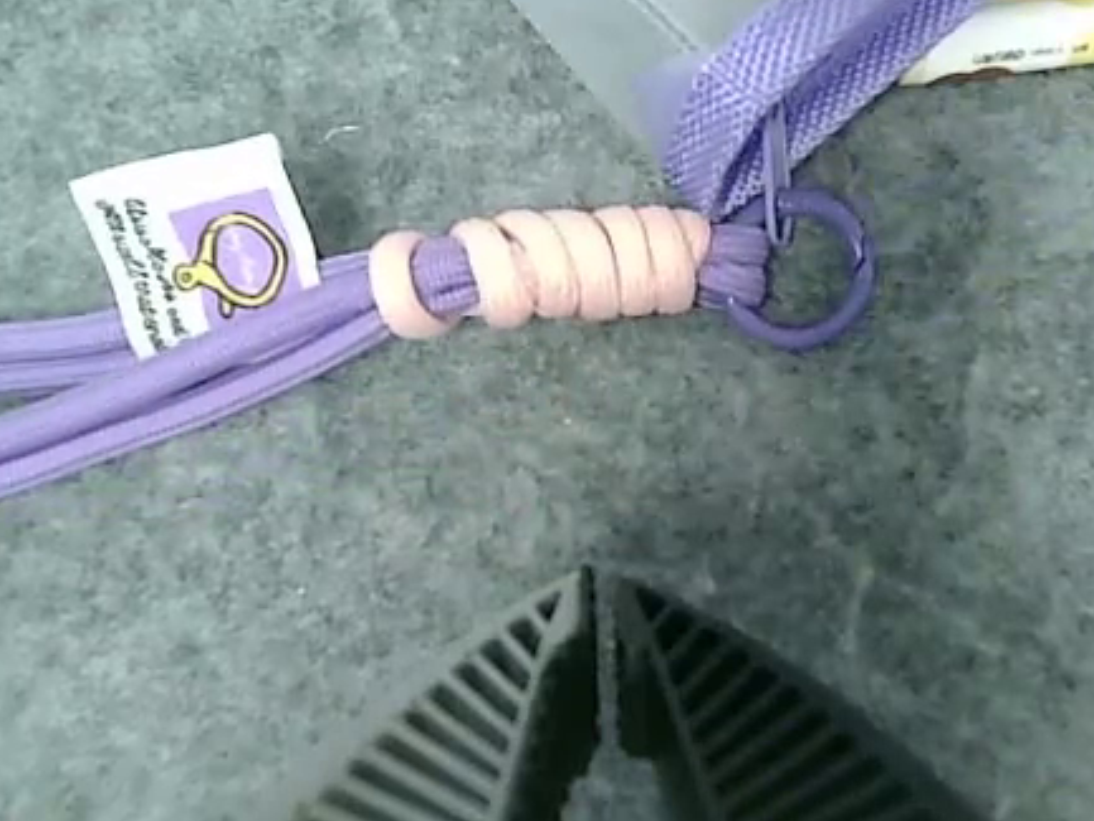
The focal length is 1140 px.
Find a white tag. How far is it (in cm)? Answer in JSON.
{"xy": [200, 238], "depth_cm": 15.8}
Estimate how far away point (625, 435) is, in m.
0.16
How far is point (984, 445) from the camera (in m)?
0.16
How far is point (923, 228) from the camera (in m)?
0.17
